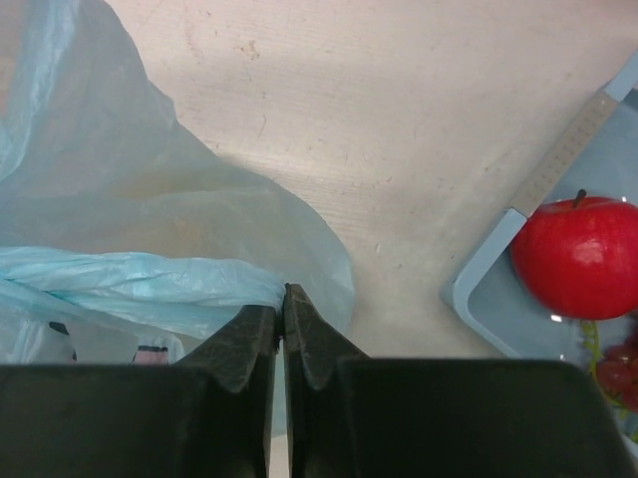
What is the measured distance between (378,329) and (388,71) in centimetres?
19.4

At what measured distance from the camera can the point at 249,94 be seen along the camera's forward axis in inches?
13.13

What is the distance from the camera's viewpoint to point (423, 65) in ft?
1.09

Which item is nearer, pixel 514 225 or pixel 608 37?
pixel 514 225

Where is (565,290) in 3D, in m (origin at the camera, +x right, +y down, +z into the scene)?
(0.145, 0.030, 0.263)

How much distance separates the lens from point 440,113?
329 mm

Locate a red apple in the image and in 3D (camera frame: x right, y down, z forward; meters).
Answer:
[586, 257], at (0.151, 0.010, 0.254)

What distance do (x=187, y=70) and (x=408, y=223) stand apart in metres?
0.21

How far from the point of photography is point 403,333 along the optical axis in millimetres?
321

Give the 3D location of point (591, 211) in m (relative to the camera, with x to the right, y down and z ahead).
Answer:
(0.157, -0.016, 0.258)

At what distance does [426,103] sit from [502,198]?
0.297 ft

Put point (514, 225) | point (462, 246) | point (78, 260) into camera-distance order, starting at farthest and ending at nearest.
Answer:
point (462, 246)
point (514, 225)
point (78, 260)

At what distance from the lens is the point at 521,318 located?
0.31 m

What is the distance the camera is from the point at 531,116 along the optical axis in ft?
1.07

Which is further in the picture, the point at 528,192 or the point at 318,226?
the point at 318,226

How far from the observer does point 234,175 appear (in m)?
0.33

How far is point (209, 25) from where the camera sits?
1.107 ft

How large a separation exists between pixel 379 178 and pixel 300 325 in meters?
0.24
